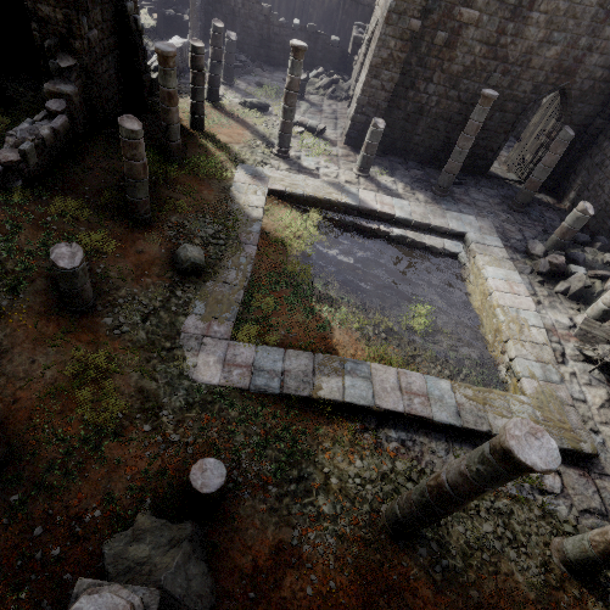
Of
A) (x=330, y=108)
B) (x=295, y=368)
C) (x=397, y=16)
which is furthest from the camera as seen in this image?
(x=330, y=108)

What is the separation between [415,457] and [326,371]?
258 cm

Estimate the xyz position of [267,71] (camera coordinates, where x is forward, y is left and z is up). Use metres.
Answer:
(24.12, 2.34, 13.94)

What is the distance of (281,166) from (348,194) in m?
3.14

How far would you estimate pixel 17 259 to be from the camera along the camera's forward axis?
8.19 m

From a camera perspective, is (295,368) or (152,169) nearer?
(295,368)

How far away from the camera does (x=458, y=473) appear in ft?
16.7

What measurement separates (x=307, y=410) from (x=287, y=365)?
1.11 m

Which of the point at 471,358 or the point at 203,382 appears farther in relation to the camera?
the point at 471,358

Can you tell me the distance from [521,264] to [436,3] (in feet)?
33.0

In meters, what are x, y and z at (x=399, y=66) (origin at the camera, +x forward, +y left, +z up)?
(16.32, -3.72, 9.44)

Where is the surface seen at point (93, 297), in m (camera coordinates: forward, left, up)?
(8.19, 4.59, 0.14)

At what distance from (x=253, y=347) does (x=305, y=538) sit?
13.5 feet

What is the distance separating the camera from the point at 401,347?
10.7 meters

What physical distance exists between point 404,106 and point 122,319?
15.3m

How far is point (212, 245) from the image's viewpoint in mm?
11191

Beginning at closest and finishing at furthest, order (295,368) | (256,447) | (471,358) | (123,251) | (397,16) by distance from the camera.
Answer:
(256,447)
(295,368)
(123,251)
(471,358)
(397,16)

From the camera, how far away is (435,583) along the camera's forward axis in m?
6.45

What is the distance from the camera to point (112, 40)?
12.8 m

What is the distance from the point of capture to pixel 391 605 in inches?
237

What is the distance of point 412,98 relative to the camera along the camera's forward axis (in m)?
17.4

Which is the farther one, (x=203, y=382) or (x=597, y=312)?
(x=597, y=312)

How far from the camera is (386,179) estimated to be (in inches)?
676
